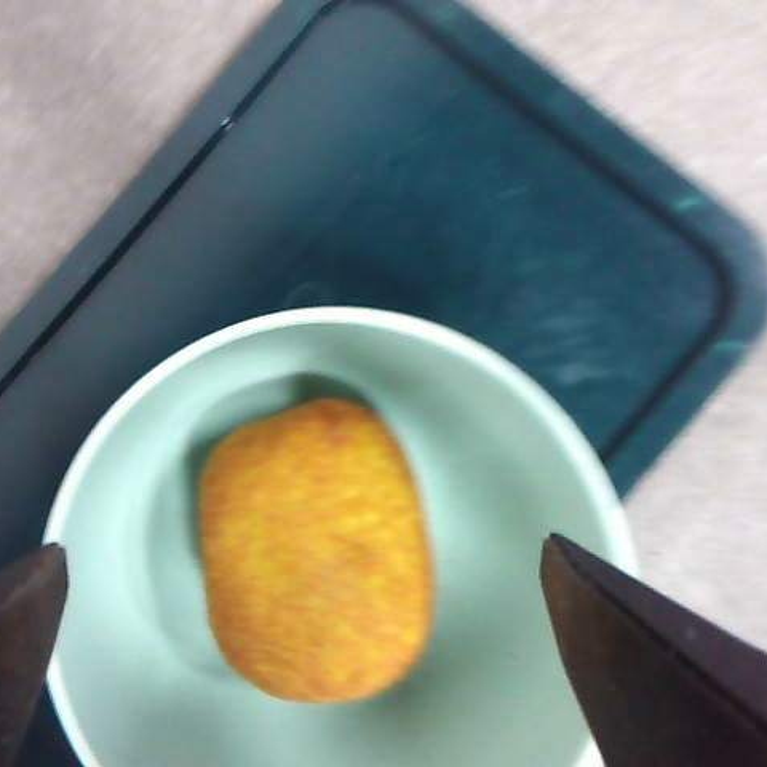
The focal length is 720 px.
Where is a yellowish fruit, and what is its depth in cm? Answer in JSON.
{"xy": [315, 552], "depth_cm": 16.0}
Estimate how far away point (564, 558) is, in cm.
11.3
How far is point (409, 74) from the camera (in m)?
0.214
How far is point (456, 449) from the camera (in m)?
0.182
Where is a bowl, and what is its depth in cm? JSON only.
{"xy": [504, 480], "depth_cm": 17.3}
